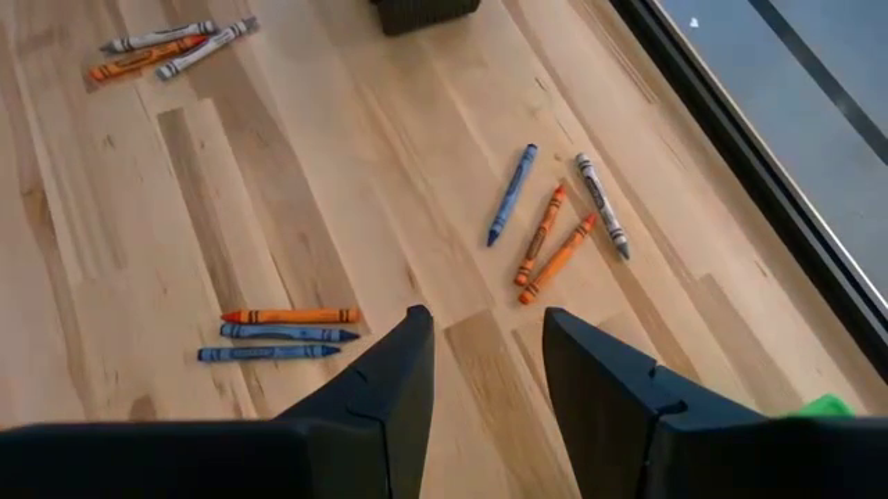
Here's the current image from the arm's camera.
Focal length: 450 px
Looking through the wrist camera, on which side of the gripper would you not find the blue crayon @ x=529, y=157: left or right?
Left
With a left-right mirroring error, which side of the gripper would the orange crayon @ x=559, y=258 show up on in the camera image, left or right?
Left
